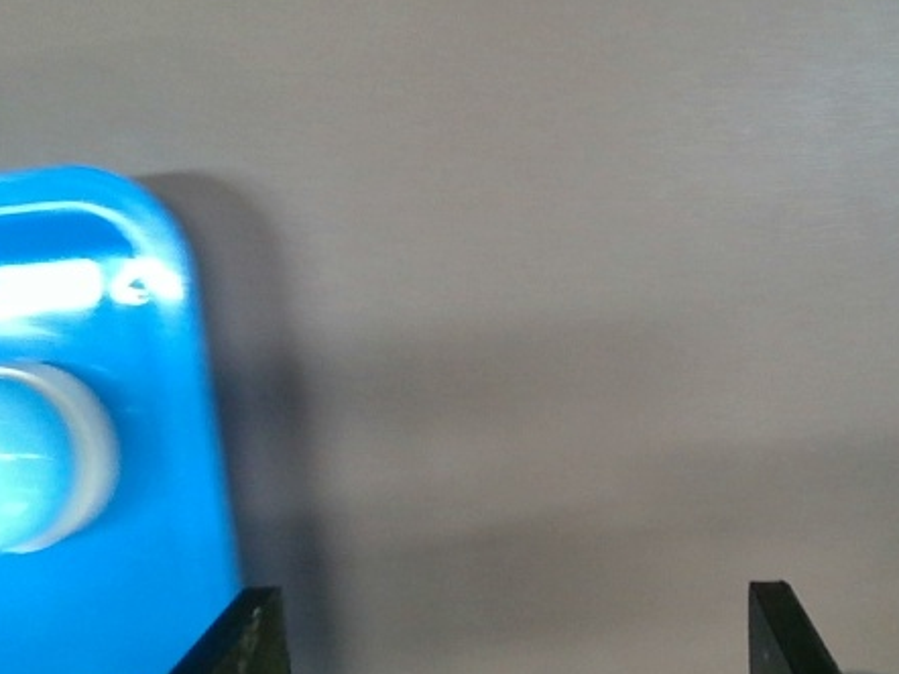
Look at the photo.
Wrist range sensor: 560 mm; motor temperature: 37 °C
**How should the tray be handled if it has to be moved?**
Keep it level and move it slowly

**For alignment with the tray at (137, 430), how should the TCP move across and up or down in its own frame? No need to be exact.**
Left by 14 cm and up by 1 cm.

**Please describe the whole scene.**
A shiny blue tray with rounded corners sits at the left edge of the view on a plain grey-brown surface, and a round light blue item with a pale rim is partly visible on it. The rest of the surface is mostly empty, with some soft shadows. Two dark gripper tips show at the bottom of the picture.

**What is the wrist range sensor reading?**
560 mm

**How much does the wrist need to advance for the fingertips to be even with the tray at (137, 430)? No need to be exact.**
Approximately 11 cm.

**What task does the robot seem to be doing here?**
Possibly picking or placing something near a tray

